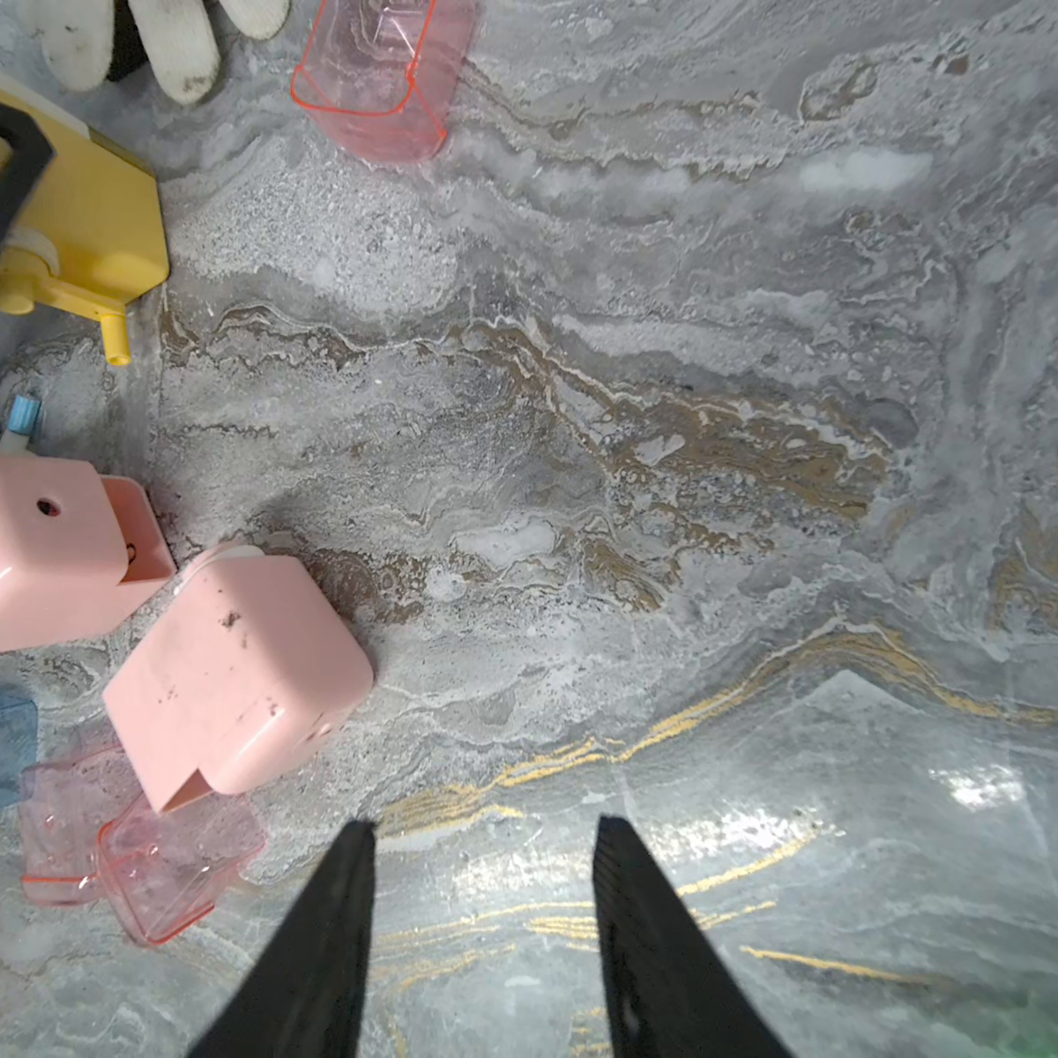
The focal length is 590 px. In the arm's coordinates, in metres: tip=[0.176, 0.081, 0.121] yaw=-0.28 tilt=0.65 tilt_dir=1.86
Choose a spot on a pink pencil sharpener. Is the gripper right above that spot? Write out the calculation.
Pink pencil sharpener: at (248, 674)
Going straight down, the gripper lands at: (624, 702)
Gap right in the image ≈ -0.113 m
Gap up in the image ≈ 0.010 m
Image right, in the arm's axes = (cos(yaw), sin(yaw)) = (cos(-0.28), sin(-0.28)) = (0.961, -0.276)
Image up, in the arm's axes = (-sin(yaw), cos(yaw)) = (0.276, 0.961)
Move = gap right × image right + gap up × image up = -0.113 × (0.961, -0.276) + 0.010 × (0.276, 0.961) = (-0.106, 0.041) m
Goal = tip + move = (0.176, 0.081) + (-0.106, 0.041) = (0.070, 0.122) m
Length of the move = √((-0.106)² + 0.041²) = 0.114 m
Lined up (within 0.02 m)? 0.114 ≥ 0.02, so no
